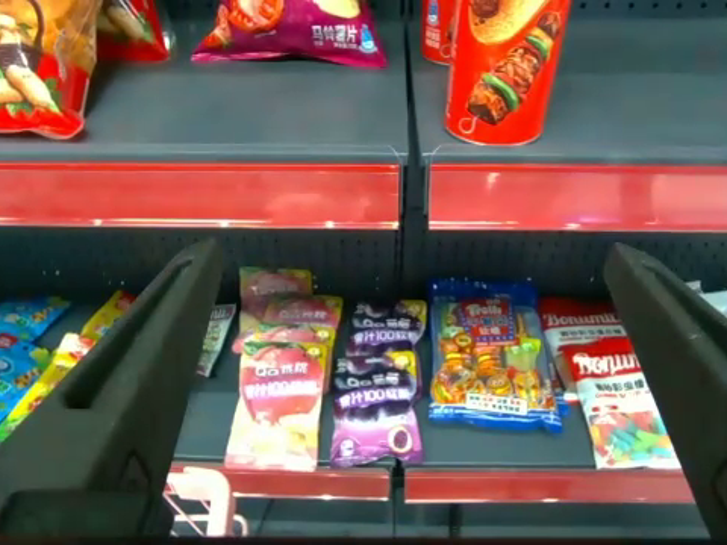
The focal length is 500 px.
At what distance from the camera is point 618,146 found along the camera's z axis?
0.958ft

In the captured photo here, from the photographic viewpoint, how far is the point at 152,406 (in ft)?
0.28

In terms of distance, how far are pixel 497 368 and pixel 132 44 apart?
536 mm

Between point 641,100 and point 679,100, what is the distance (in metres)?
0.03

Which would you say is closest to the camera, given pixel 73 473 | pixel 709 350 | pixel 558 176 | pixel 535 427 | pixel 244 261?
pixel 73 473

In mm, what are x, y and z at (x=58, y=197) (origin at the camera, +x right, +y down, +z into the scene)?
(-197, -48, 322)

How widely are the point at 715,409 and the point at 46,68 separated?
1.336 ft

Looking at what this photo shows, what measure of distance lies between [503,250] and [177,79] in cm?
49.3

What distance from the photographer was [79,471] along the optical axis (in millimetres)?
66

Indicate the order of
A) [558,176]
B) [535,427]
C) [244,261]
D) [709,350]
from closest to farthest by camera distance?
[709,350] < [558,176] < [535,427] < [244,261]

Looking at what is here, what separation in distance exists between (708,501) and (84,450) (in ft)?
0.34

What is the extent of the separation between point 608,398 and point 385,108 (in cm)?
46.4

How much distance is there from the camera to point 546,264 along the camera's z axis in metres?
0.74

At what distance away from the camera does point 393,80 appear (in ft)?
1.30

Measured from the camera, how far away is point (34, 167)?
1.037ft

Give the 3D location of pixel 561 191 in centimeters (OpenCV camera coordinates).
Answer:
(11.9, -4.8, 29.1)

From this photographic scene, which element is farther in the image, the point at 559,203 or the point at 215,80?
the point at 215,80

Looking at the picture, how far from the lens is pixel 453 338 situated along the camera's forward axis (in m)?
0.67

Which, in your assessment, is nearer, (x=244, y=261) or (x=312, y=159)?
(x=312, y=159)

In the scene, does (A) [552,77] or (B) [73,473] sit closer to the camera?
(B) [73,473]

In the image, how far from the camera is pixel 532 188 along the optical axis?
292 mm

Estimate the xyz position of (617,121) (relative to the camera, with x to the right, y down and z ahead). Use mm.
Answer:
(167, -99, 318)

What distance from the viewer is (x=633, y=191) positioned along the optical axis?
0.948 feet
